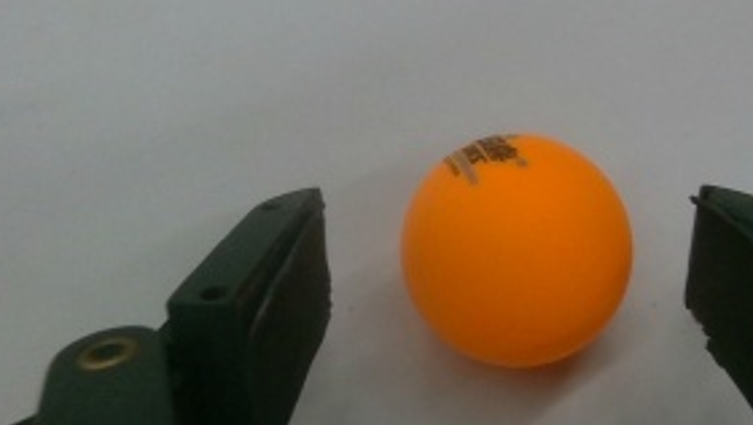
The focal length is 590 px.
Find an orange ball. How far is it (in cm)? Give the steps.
Location: (517, 254)
Opposite edges: (517, 135), (517, 367)
Apparent size = 367 - 135 = 232 px
Actual size: about 3.8 cm
Depth = focal length * actual size / apparent size = 590 * 3.8 / 232 = 9.7 cm
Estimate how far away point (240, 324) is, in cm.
6.4
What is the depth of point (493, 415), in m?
0.108
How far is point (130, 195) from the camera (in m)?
0.127
